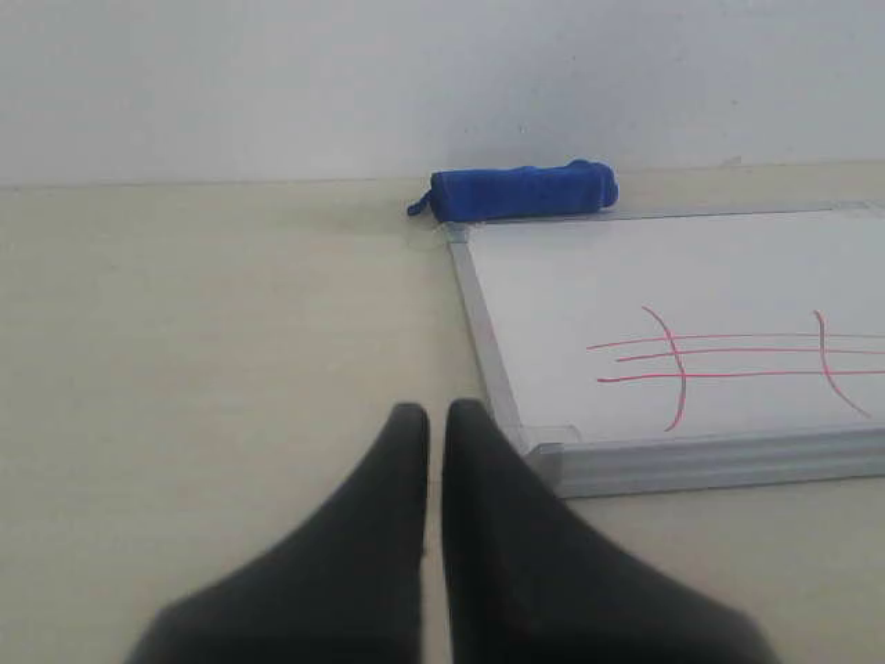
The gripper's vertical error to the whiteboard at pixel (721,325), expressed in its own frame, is 105 mm down.
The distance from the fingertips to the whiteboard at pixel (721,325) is 389 mm.
